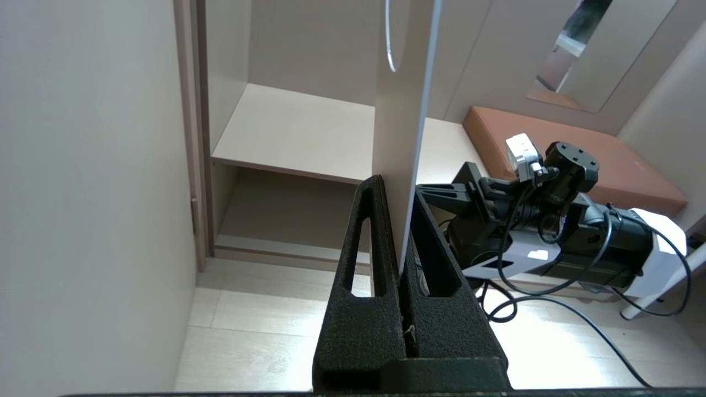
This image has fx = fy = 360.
Q: distance between pixel [305, 255] and the brown cushioned bench seen at [612, 156], in cm? Round it.
I get 108 cm.
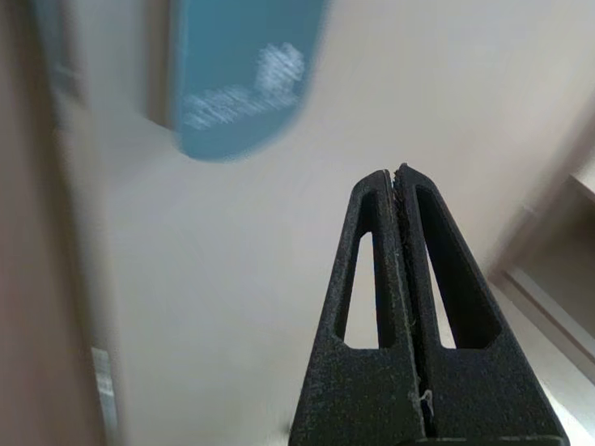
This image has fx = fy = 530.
Q: distance between the sign seen at [243, 58] and pixel [138, 306], in cm? Round it.
I get 27 cm.
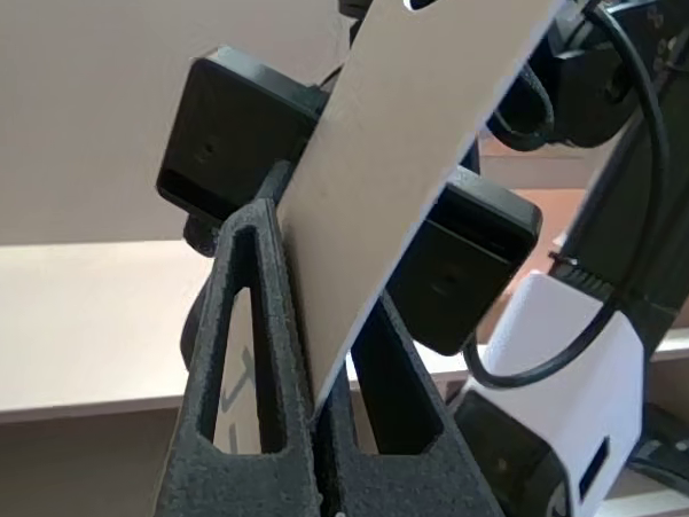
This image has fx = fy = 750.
Q: distance between pixel [276, 96] and pixel [165, 39], in cm? Round it.
I get 93 cm.
